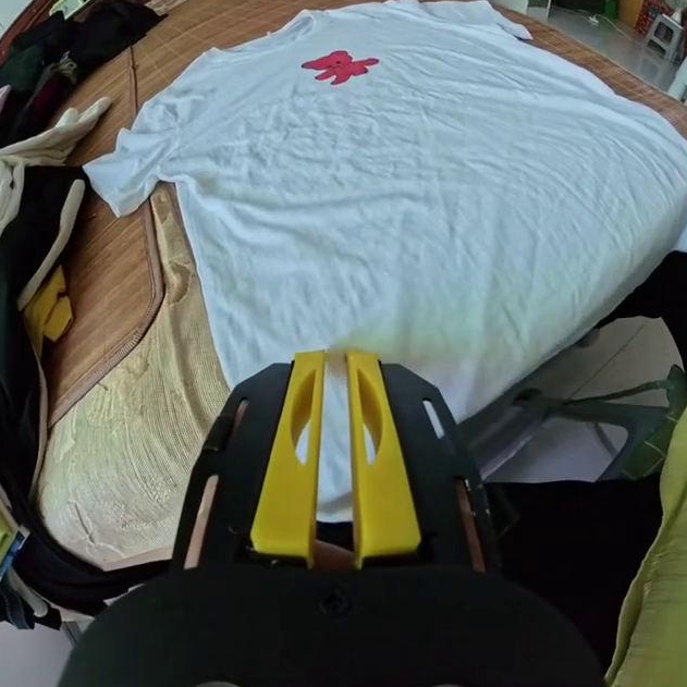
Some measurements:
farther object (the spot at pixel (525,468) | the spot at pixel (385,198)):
The spot at pixel (525,468).
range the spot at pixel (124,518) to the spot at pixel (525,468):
86.1 centimeters.
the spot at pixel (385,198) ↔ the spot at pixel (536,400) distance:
72.7 centimeters.
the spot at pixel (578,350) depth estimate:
82.5 centimeters.
